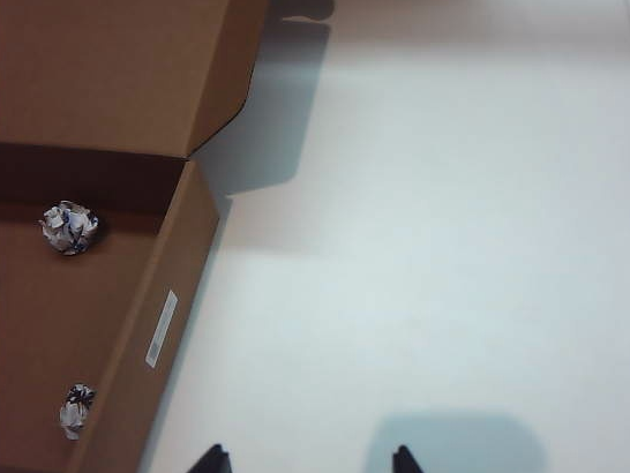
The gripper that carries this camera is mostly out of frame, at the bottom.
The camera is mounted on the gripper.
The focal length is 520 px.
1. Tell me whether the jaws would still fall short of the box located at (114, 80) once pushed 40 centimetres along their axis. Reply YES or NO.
NO
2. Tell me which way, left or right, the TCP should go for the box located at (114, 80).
left
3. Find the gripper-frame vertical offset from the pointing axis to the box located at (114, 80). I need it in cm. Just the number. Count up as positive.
0.4
